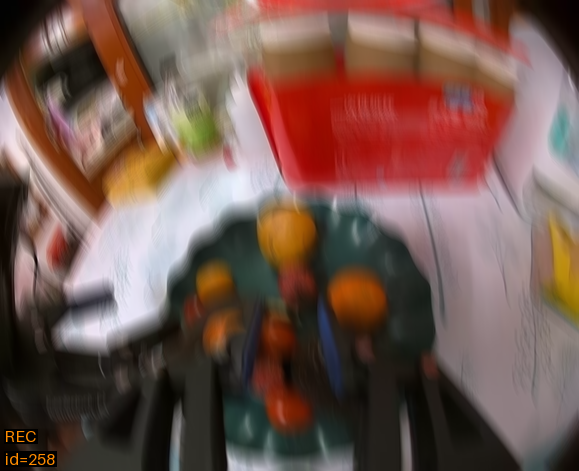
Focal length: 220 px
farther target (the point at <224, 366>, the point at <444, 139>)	The point at <444, 139>
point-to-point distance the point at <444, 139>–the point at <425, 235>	10.3 centimetres
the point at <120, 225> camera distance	32.7 centimetres
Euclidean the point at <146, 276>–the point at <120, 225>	17.4 centimetres
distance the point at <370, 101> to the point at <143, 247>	33.2 centimetres
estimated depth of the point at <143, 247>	27.6 centimetres
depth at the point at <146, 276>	24.6 centimetres
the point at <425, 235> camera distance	20.0 centimetres
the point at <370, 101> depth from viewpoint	13.7 centimetres
